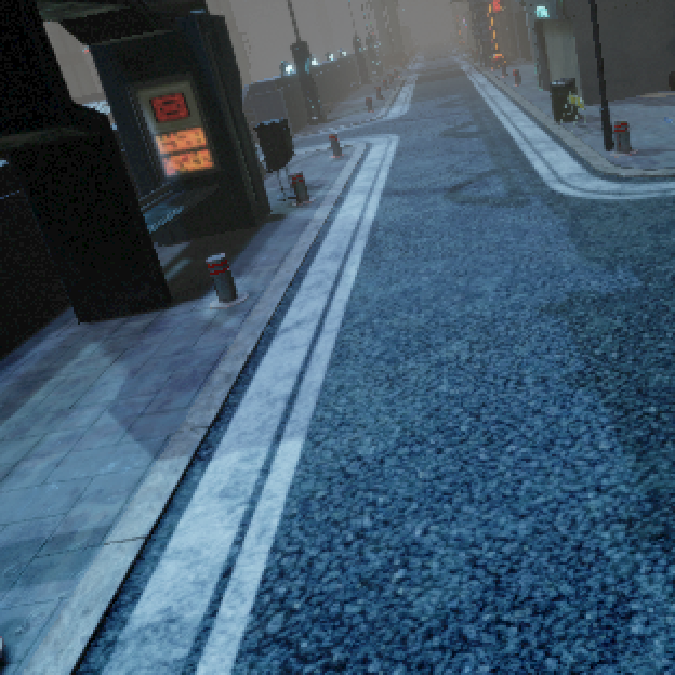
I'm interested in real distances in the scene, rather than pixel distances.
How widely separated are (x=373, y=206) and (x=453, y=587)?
8732mm

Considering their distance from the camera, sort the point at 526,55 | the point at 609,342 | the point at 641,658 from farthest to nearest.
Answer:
1. the point at 526,55
2. the point at 609,342
3. the point at 641,658

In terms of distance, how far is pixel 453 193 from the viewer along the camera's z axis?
11.1 metres

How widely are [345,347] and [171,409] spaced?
5.12 feet

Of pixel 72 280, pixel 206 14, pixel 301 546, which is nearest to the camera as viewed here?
pixel 301 546

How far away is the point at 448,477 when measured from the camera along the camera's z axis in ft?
14.1

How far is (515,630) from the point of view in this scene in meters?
3.16

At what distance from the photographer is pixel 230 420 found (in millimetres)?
5866

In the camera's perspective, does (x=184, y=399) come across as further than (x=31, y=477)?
Yes

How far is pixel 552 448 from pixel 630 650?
4.93 ft

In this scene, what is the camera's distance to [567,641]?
3023 millimetres

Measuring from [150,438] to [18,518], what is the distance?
39.6 inches

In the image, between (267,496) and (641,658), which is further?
(267,496)

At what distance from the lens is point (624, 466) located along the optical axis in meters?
3.91

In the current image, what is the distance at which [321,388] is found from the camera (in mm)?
5884

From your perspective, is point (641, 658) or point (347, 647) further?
point (347, 647)

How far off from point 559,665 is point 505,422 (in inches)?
75.1

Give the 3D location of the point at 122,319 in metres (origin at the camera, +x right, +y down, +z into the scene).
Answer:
(-2.55, -0.28, 9.06)

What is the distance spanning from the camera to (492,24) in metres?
33.0

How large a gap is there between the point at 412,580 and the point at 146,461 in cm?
263

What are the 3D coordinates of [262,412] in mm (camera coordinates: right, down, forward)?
(-543, 568, 5779)

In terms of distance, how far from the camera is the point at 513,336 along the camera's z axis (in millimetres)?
5790

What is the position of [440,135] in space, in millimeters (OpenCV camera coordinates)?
(2699, -5238, 17235)
